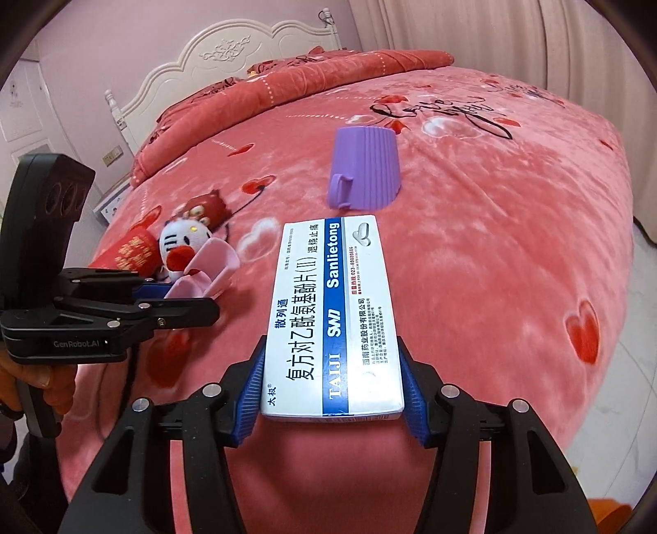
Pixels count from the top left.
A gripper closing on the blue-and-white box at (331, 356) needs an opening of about 5.5 cm.
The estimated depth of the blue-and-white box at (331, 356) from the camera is 9.8 cm.
